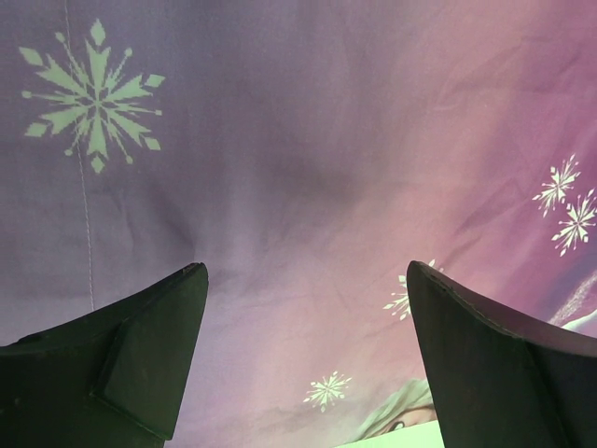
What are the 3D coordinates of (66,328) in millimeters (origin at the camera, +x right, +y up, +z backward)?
(-54, -24, -83)

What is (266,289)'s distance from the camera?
181 mm

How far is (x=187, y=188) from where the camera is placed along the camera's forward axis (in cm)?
14.1

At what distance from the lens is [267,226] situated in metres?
0.161

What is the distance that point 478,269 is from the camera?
0.733 feet

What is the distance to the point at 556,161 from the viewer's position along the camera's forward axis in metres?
0.198

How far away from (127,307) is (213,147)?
0.215ft

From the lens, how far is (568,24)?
15.7 cm

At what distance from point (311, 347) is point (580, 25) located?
0.208 meters

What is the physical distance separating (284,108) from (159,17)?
0.049 metres

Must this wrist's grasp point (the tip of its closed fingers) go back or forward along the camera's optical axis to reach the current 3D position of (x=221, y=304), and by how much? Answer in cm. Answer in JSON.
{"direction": "forward", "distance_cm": 2.8}

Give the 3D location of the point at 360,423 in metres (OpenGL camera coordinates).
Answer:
(0.043, -0.149, -0.272)

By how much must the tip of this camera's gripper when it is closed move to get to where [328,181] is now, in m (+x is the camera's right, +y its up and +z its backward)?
(0.010, 0.038, -0.010)

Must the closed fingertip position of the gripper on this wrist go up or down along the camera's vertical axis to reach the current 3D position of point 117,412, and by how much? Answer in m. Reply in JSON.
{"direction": "down", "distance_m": 0.023}

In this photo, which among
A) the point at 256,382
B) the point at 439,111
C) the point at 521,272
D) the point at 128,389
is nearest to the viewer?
the point at 128,389

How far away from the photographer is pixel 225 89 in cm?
12.7

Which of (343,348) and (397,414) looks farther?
(397,414)

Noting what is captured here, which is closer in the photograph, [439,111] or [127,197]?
[127,197]

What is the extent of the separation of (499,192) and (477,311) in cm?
12.6

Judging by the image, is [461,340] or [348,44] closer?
[461,340]

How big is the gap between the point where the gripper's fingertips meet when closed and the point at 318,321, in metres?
0.067

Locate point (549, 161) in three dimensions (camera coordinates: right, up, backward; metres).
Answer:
(0.134, 0.035, -0.196)

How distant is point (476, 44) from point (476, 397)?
0.134 m

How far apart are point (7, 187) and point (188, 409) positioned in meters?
0.154

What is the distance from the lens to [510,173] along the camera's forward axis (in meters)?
0.191

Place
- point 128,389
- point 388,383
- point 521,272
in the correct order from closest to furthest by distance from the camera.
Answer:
point 128,389 → point 521,272 → point 388,383

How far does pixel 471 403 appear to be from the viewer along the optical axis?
0.297 ft
